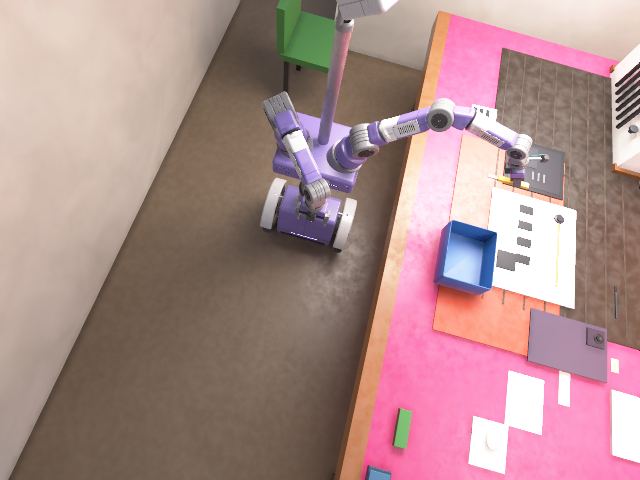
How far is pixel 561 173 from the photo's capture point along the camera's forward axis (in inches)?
81.52

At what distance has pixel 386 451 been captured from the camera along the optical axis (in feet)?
5.076

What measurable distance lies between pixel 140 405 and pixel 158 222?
1.115 metres

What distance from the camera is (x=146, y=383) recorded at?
7.396ft

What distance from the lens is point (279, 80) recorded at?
3.102m

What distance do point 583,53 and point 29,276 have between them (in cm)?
328.3

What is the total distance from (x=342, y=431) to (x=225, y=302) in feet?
3.383

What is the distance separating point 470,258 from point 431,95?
0.961 metres

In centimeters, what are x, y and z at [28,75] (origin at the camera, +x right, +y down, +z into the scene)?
(-108.4, -61.2, 146.4)

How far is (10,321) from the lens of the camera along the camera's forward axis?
1729mm

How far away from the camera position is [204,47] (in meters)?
2.908

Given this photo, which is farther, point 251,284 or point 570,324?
point 251,284

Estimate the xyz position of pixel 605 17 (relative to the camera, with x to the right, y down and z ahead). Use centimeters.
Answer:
(183.7, -143.2, 253.3)

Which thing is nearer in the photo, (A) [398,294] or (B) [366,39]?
(A) [398,294]

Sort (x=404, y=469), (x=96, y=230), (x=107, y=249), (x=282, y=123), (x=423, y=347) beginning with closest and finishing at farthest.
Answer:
(x=282, y=123), (x=404, y=469), (x=423, y=347), (x=96, y=230), (x=107, y=249)

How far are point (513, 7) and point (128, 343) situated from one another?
325.7 centimetres

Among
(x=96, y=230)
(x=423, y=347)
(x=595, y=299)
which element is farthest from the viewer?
(x=96, y=230)

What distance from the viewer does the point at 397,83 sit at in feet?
10.531

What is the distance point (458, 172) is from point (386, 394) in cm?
114.7

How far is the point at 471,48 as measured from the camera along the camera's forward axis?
235.3cm

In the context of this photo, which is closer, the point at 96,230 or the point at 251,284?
the point at 96,230

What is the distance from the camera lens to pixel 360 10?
104.3 cm

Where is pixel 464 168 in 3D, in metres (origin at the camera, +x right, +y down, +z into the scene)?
(0.746, -0.369, 2.033)
